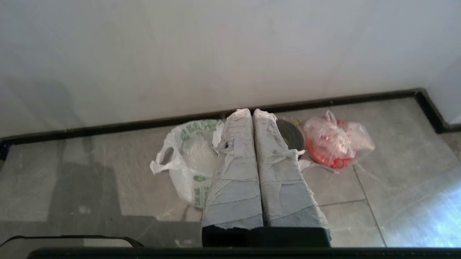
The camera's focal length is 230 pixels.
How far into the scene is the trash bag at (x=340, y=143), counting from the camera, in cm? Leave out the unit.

71.9

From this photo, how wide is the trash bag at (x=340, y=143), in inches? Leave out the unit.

7.6

